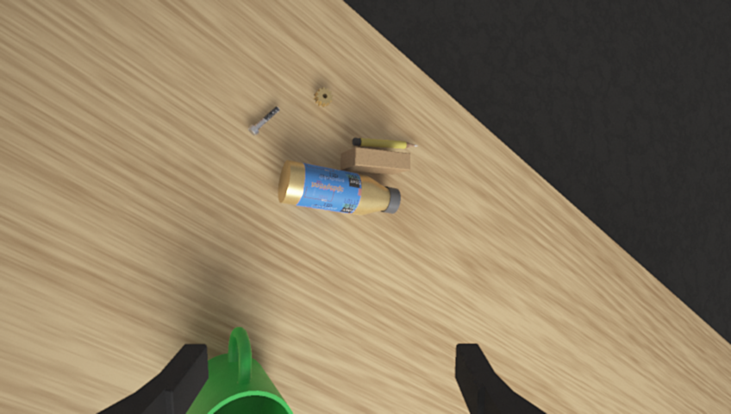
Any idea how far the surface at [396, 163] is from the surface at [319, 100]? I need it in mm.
approximately 109 millimetres
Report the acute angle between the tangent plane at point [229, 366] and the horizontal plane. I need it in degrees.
approximately 89 degrees
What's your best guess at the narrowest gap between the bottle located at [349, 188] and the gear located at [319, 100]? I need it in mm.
approximately 73 millimetres
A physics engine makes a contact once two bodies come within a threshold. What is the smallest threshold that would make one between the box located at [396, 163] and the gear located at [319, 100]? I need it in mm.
approximately 55 millimetres
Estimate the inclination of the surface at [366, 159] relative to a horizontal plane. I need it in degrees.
approximately 0 degrees
